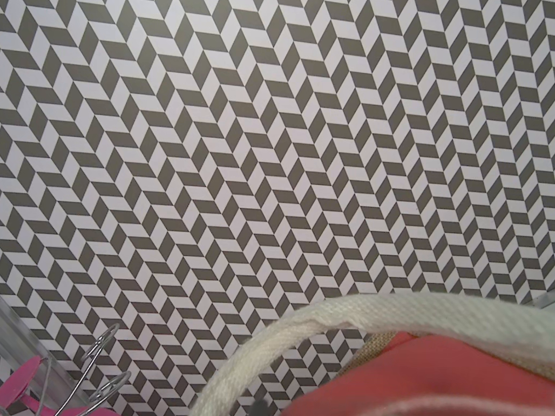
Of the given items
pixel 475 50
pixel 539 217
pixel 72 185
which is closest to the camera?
pixel 72 185

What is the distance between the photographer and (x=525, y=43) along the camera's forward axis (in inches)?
18.64

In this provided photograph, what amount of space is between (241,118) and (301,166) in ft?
0.319

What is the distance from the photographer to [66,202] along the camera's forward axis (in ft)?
1.425

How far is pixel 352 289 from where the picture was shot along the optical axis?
1.777ft

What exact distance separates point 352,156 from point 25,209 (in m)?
0.418

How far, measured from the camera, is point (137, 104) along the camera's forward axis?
0.416m

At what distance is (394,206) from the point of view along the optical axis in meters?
0.513

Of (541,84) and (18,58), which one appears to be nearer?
(18,58)

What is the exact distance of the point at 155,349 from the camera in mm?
516

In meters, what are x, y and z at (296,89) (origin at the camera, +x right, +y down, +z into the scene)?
(0.023, -0.134, 0.443)

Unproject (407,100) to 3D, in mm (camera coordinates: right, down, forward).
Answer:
(163, -127, 471)

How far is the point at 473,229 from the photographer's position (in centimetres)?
54.6

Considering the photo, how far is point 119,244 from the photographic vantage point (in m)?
0.462

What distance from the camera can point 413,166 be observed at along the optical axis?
1.639 ft

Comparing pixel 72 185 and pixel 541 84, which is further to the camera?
pixel 541 84

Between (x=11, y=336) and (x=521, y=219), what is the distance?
725mm

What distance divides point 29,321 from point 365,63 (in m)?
0.544

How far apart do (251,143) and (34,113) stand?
254 mm

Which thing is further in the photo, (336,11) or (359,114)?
(359,114)

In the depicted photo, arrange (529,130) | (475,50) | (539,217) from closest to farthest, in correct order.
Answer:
(475,50), (529,130), (539,217)

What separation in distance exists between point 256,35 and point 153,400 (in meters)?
0.507

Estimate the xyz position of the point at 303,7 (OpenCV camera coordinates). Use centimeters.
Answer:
(2.9, -21.3, 41.6)
